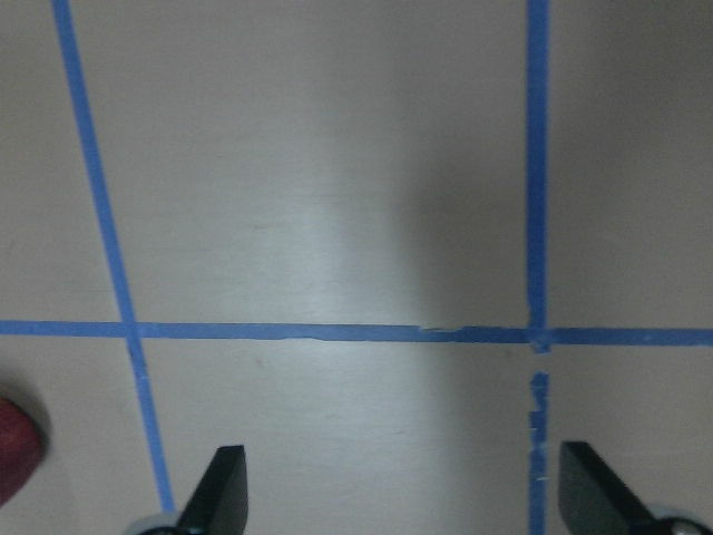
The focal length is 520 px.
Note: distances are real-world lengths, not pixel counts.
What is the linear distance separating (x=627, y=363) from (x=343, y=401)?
157 mm

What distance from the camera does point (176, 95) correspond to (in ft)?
0.88

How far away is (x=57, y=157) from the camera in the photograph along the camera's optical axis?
0.942 feet

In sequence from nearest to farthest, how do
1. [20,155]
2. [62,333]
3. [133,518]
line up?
[20,155] → [62,333] → [133,518]

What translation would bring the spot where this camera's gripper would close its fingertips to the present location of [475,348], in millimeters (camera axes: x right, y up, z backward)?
(51, 14, -123)

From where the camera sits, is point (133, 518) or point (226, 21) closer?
point (226, 21)

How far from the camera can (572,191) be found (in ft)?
0.84

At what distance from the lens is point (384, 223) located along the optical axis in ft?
0.89

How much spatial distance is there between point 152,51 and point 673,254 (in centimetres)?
28.2

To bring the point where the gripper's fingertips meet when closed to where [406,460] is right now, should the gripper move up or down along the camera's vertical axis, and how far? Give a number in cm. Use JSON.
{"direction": "down", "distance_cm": 5.7}

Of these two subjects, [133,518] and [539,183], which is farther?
[133,518]

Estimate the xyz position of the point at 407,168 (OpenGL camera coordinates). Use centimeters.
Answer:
(2.4, 5.1, -26.3)

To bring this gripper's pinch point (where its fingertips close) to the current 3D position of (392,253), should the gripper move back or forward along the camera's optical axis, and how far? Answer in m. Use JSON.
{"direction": "forward", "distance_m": 0.116}

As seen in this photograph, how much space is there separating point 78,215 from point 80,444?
0.15 meters

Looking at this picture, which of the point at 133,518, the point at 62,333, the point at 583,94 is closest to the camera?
the point at 583,94

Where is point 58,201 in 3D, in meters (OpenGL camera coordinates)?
(-0.172, 0.039, -0.294)

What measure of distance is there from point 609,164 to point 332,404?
19.7 centimetres

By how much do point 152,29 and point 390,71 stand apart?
123mm

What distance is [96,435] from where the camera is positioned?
0.34 metres

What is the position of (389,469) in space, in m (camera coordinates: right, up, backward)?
(0.018, -0.121, -0.312)

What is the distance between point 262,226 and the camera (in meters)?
0.28

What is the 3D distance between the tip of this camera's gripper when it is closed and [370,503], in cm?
18.2

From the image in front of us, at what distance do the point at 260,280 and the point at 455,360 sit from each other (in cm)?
11.8

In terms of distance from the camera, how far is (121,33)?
26.4 centimetres

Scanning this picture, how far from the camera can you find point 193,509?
113 mm

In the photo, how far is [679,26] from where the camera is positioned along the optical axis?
230mm
